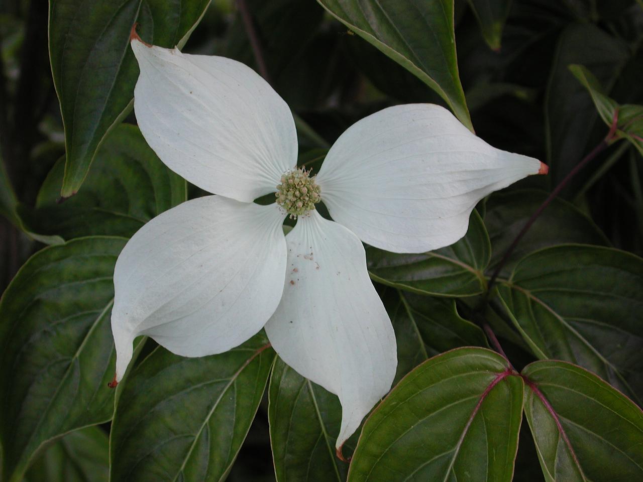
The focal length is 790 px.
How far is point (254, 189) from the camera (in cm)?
15.9
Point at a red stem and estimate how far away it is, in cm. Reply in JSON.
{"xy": [547, 203], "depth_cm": 17.3}
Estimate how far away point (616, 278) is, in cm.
17.5
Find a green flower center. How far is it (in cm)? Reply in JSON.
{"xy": [298, 193], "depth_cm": 16.2}
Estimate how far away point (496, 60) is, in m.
0.236
